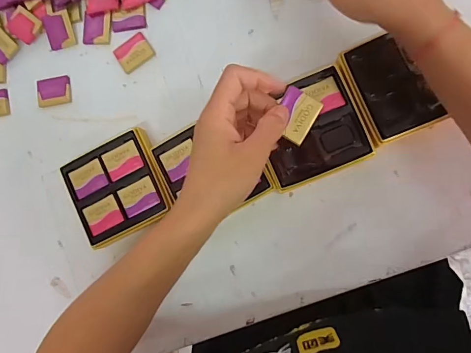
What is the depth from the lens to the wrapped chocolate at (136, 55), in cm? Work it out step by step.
Opposite edges: (119, 63), (149, 42)
Actual size across the view ≈ 4.1 cm
Size in pixels = √((149 − 119)² + (63 − 42)²) = 37 px
Focal length ≈ 380 px
Depth = focal length × actual size ÷ size in pixels = 380 × 4.1 ÷ 37 = 42.1 cm
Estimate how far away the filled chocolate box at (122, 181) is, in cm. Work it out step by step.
Opposite edges: (74, 207), (155, 167)
Actual size across the view ≈ 9.7 cm
Size in pixels = √((155 − 74)² + (207 − 167)²) = 90 px
Depth = focal length × actual size ÷ size in pixels = 380 × 9.7 ÷ 90 = 41.0 cm
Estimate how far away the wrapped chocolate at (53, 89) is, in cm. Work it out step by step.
Opposite edges: (36, 94), (70, 88)
Actual size across the view ≈ 4.0 cm
Size in pixels = √((70 − 36)² + (94 − 88)²) = 35 px
Depth = focal length × actual size ÷ size in pixels = 380 × 4.0 ÷ 35 = 43.4 cm
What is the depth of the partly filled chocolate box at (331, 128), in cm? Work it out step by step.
Opposite edges: (268, 164), (364, 123)
Actual size across the view ≈ 10.3 cm
Size in pixels = √((364 − 268)² + (164 − 123)²) = 104 px
Depth = focal length × actual size ÷ size in pixels = 380 × 10.3 ÷ 104 = 37.6 cm
